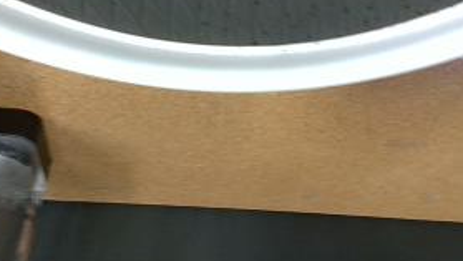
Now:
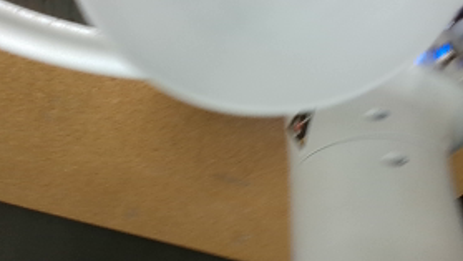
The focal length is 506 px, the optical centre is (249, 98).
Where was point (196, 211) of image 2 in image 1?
[376, 182]
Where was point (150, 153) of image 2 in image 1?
[318, 136]
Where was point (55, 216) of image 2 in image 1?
[241, 210]
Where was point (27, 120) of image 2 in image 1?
[197, 130]
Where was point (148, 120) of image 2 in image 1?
[310, 105]
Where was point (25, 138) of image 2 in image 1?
[199, 147]
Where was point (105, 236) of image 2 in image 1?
[291, 220]
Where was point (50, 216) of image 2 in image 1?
[236, 211]
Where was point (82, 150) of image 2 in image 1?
[252, 146]
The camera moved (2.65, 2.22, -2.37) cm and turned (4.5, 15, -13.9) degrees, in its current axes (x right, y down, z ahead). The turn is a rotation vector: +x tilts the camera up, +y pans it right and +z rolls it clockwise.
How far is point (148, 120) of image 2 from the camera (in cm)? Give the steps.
In image 1: (310, 105)
Lens distortion: small
Corrected for the turn = (310, 105) rotated by (-4.5, -15, 13.9) degrees = (170, 143)
Disparity in y = 143 - 120 = 23 px
Pixels from centre = 143 - 98 = 45 px
Depth = (focal length · move down - pixels from centre · move ahead) / disparity = (506 · 2.22 - 45 · (-2.37)) / 23 = (1123.32 - (-106.65)) / 23 = 1229.97 / 23 = 53.5 cm
